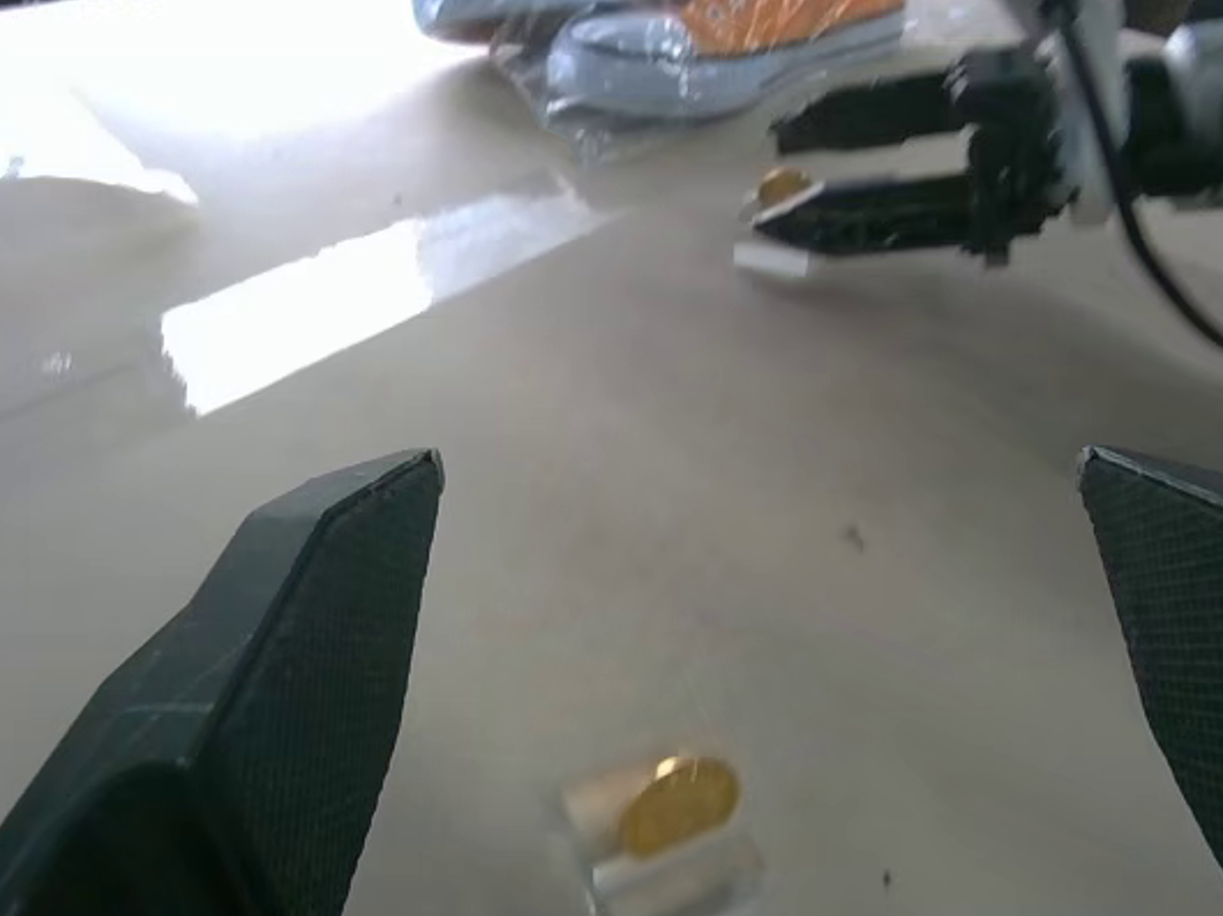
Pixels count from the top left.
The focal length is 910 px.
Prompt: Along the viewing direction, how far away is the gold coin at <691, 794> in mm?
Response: 184 mm

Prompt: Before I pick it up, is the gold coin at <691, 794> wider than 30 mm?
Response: No

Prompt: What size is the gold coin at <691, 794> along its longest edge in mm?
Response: 26 mm

